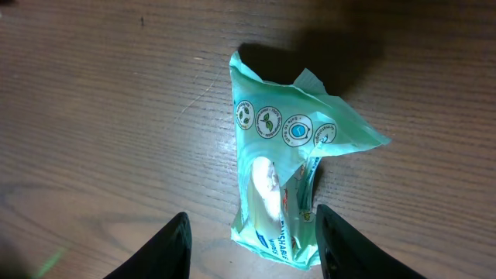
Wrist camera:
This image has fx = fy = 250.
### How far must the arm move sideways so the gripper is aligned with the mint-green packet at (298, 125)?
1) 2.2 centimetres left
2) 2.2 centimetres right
2

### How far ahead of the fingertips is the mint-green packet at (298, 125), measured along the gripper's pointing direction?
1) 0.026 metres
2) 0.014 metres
1

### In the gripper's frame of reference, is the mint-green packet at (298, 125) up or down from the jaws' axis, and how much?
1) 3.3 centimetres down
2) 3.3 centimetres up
2

